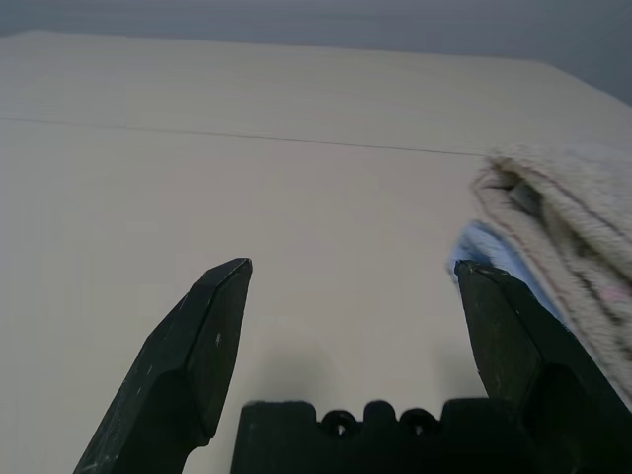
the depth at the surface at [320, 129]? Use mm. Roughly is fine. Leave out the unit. 422
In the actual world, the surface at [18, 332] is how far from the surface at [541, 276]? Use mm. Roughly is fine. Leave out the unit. 229
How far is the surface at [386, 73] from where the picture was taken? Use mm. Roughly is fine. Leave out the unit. 667
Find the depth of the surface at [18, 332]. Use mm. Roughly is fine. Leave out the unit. 180
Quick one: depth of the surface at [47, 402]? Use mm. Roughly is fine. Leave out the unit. 152
